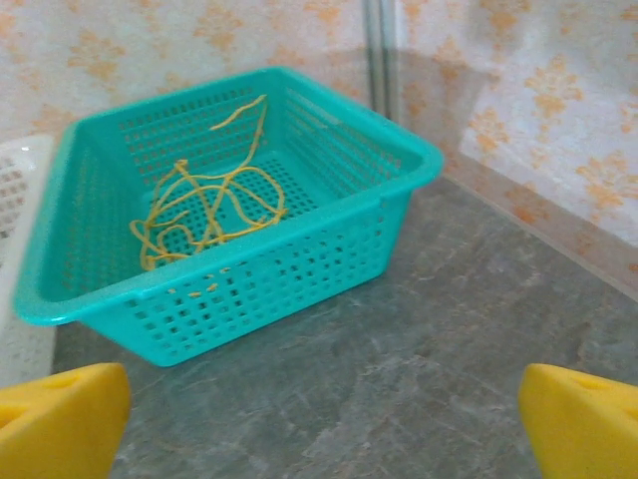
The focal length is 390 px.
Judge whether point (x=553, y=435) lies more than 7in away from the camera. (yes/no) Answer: No.
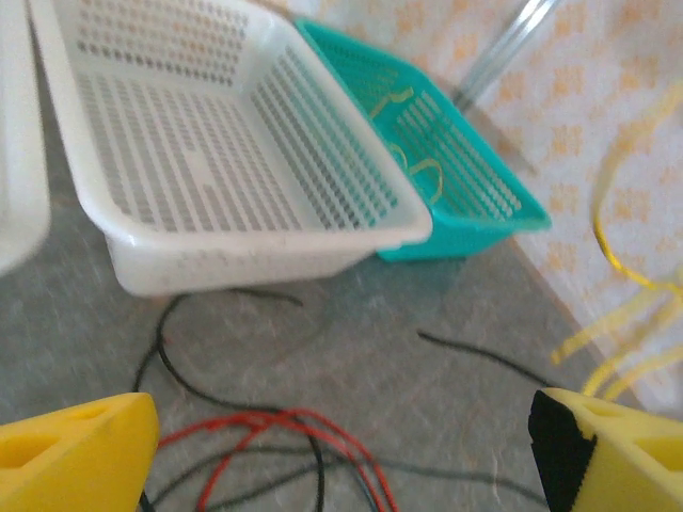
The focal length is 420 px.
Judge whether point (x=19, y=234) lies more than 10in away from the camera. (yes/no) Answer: No.
